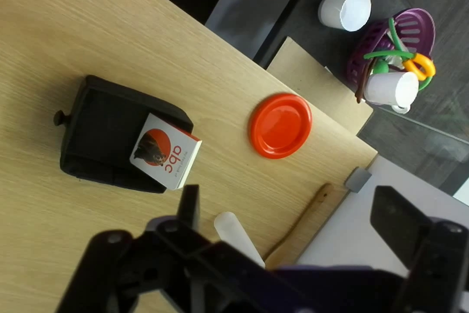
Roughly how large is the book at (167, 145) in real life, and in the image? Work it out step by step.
Real size ≈ 9.3 cm
Edge pixels: (151, 177), (177, 128)
Size in the image = √((177 - 151)² + (177 - 128)²) = 55 px
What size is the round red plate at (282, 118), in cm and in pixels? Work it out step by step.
Real size ≈ 13.3 cm
Edge pixels: (280, 94), (280, 158)
Size in the image = 158 - 94 = 64 px
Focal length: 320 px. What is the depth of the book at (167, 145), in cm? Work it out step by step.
Distance from the camera = focal length · real size / size in the image = 320 · 9.3 / 55 = 54.1 cm
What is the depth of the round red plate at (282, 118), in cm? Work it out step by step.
Distance from the camera = focal length · real size / size in the image = 320 · 13.3 / 64 = 66.5 cm
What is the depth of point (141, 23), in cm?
47.3
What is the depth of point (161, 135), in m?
0.51
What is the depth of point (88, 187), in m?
0.56
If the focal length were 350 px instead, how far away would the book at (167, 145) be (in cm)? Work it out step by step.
Distance from the camera = focal length · real size / size in the image = 350 · 9.3 / 55 = 59.2 cm
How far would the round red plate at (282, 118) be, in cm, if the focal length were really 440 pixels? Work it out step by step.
Distance from the camera = focal length · real size / size in the image = 440 · 13.3 / 64 = 91.4 cm
